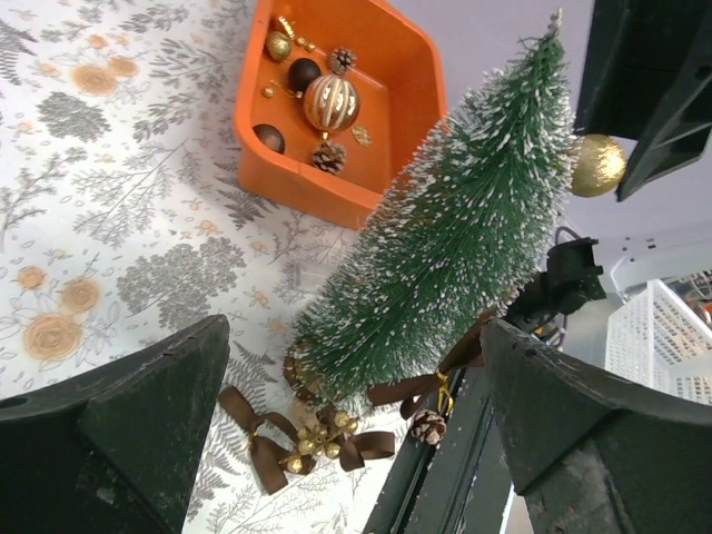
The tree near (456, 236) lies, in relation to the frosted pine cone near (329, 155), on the right side of it in the image.
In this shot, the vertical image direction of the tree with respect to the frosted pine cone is down.
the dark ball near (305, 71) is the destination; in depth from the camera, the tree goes farther
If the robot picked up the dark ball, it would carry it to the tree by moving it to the right in the frame.
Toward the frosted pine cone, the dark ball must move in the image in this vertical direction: down.
